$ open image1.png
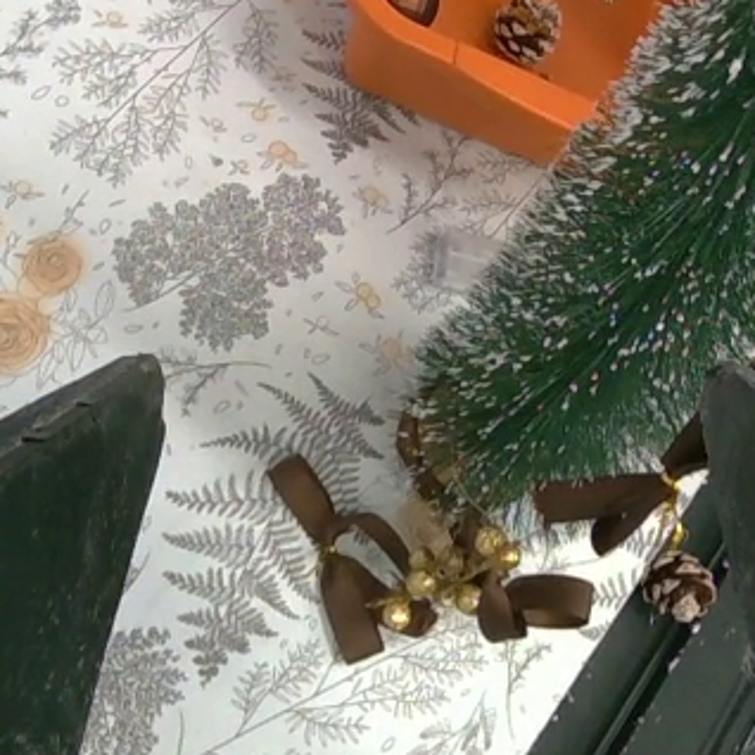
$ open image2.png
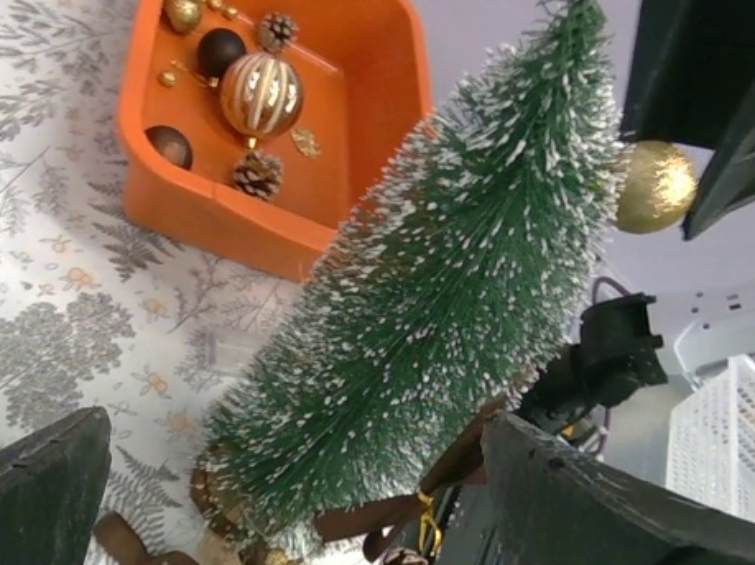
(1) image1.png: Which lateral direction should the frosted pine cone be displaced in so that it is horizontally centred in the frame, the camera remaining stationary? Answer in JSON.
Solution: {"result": "left"}
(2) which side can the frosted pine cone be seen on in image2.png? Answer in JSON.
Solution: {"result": "left"}
